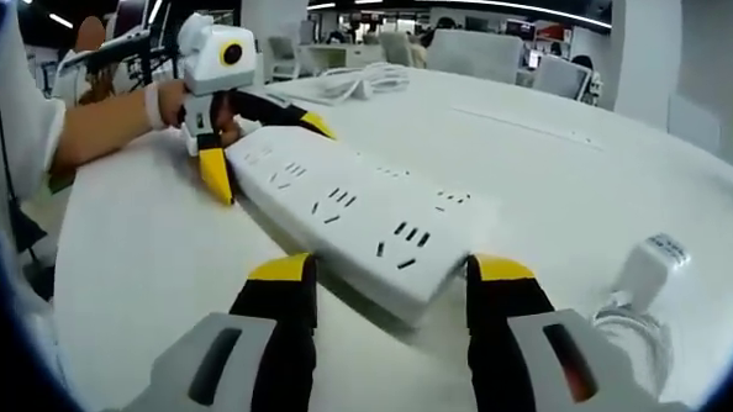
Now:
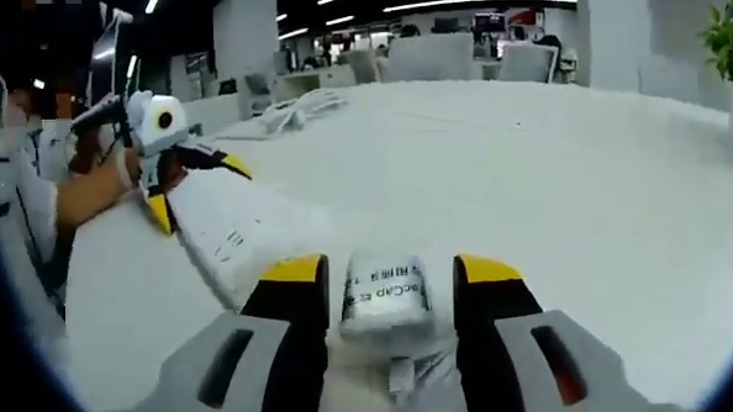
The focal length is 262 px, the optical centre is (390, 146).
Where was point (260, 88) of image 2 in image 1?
[285, 52]
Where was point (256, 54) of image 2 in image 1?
[282, 20]
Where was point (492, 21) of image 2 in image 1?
[523, 29]
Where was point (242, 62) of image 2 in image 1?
[268, 25]
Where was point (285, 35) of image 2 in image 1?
[314, 6]
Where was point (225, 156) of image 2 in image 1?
[304, 112]
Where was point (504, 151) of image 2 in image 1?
[586, 161]
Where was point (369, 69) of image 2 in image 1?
[403, 54]
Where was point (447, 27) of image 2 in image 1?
[477, 27]
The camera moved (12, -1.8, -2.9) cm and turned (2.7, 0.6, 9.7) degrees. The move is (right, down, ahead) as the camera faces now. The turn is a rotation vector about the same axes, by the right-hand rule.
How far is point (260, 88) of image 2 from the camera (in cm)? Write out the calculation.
In image 1: (285, 52)
Lens distortion: too large to triangulate
Estimated depth ≈ 314.6 cm
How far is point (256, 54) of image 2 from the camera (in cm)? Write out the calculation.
In image 1: (282, 20)
Lens distortion: too large to triangulate
Estimated depth ≈ 420.4 cm
